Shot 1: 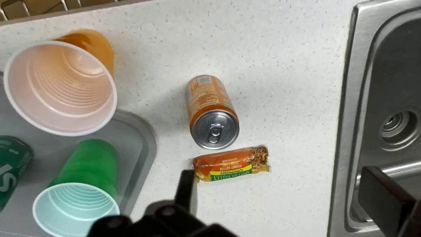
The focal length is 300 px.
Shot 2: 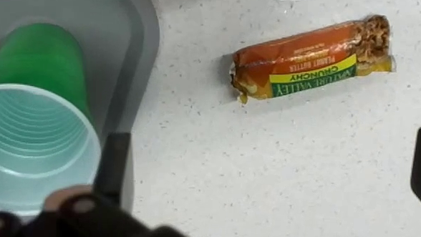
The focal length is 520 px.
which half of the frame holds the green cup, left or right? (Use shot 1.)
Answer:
Left
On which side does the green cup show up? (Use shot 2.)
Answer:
Left
